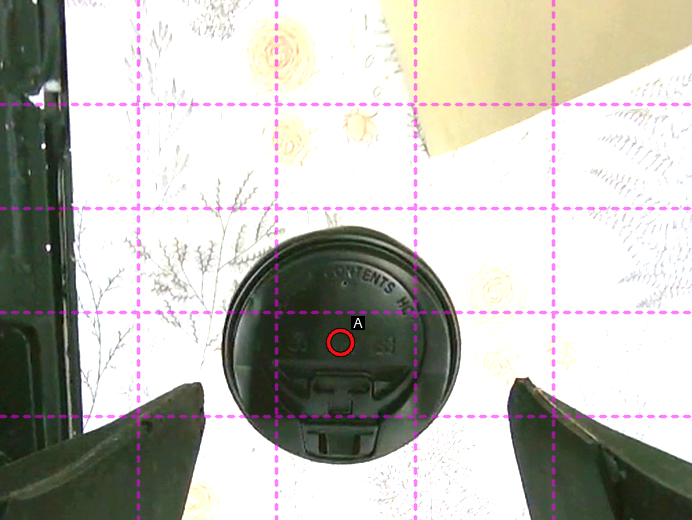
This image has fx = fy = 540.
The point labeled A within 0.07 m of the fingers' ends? yes
